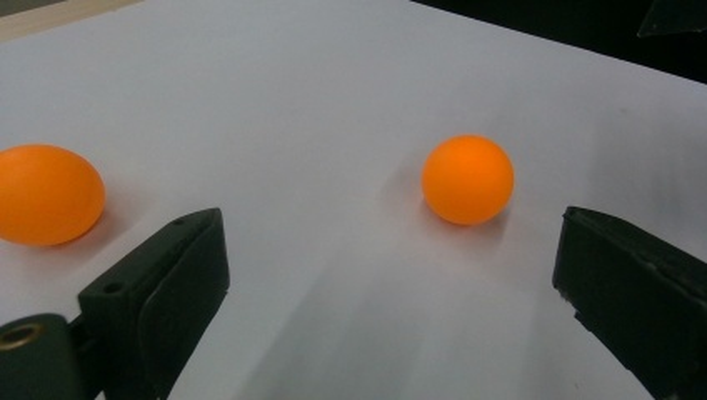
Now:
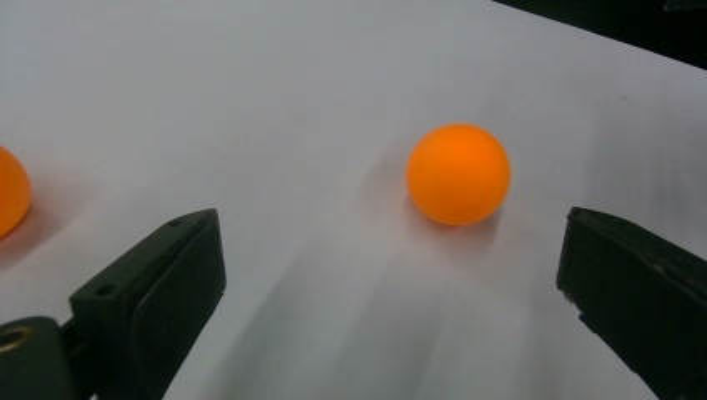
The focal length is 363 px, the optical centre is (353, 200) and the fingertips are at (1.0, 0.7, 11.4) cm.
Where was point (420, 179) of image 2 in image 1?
[434, 184]
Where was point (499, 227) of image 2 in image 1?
[506, 227]
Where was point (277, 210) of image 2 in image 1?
[307, 214]
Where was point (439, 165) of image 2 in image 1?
[450, 171]
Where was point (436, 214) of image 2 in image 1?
[448, 215]
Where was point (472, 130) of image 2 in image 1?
[480, 141]
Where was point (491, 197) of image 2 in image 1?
[497, 199]
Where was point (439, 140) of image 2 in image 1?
[449, 149]
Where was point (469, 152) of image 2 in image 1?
[476, 160]
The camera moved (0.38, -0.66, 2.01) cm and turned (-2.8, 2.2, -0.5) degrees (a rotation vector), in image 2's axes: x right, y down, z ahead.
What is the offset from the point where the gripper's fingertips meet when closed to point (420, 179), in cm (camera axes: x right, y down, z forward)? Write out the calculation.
Match in image 1: (434, 184)
Lens distortion: small
Corrected for the turn = (434, 184) rotated by (2.8, -2.2, 0.5) degrees = (420, 167)
Shift in y = 167 - 179 = -12 px
Pixels from centre = 167 - 200 = -33 px
Depth = (focal length * move down - pixels from centre * move ahead) / shift = (363 * (-0.66) - (-33) * 2.01) / (-12) = (-239.58 - (-66.33)) / (-12) = -173.25 / (-12) = 14.4 cm
Right of the camera = (x - centre x) * depth / focal length = (420 - 353) * 14.4 / 363 = 2.7 cm
Down from the camera = (y - centre y) * depth / focal length = (179 - 200) * 14.4 / 363 = -0.8 cm
From the fingertips = (right, down, depth) - fingertips = (2.7, -0.8, 14.4) - (1.0, 0.7, 11.4) = (1.7, -1.5, 3.0) cm
If I closed now, would that point be between the fingertips? no
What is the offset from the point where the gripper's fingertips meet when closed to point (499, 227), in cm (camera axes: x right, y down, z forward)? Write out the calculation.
Match in image 1: (506, 227)
Lens distortion: small
Corrected for the turn = (506, 227) rotated by (2.8, -2.2, 0.5) degrees = (489, 210)
Shift in y = 210 - 227 = -17 px
Pixels from centre = 210 - 200 = 10 px
Depth = (focal length * move down - pixels from centre * move ahead) / shift = (363 * (-0.66) - 10 * 2.01) / (-17) = (-239.58 - 20.1) / (-17) = -259.68 / (-17) = 15.3 cm
Right of the camera = (x - centre x) * depth / focal length = (499 - 353) * 15.3 / 363 = 6.2 cm
Down from the camera = (y - centre y) * depth / focal length = (227 - 200) * 15.3 / 363 = 1.1 cm
From the fingertips = (right, down, depth) - fingertips = (6.2, 1.1, 15.3) - (1.0, 0.7, 11.4) = (5.2, 0.4, 3.9) cm
If I closed now, would that point be between the fingertips? no
